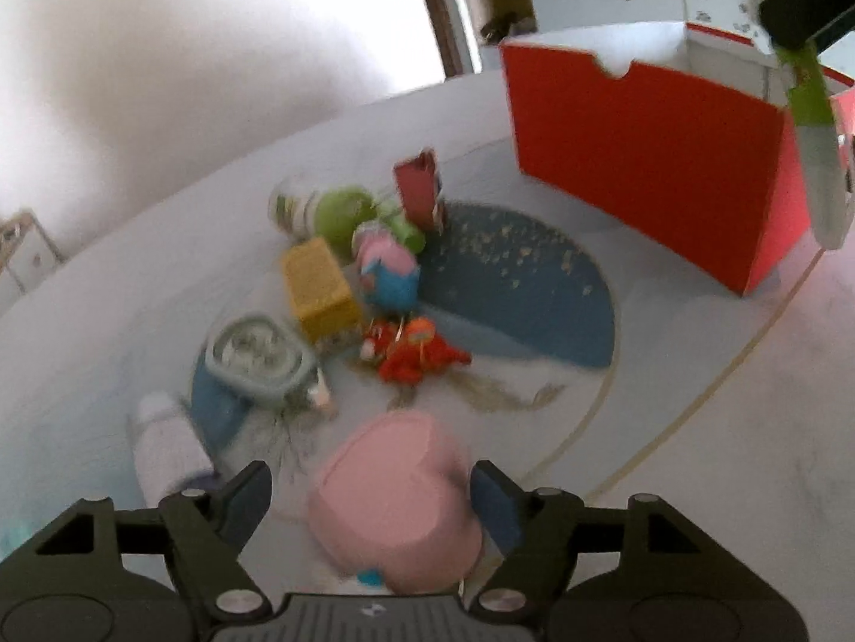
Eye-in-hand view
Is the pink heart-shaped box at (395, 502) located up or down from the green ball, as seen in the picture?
Down.
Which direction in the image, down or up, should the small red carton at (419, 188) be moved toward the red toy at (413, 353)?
Down.
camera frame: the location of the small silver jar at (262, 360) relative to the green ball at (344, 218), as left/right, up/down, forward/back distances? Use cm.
Left 4.0 cm / down 9.0 cm / back 4.3 cm.
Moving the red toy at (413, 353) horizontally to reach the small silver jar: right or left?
Left.
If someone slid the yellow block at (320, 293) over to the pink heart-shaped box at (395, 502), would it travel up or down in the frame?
Down.
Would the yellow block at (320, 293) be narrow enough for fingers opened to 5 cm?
Yes.
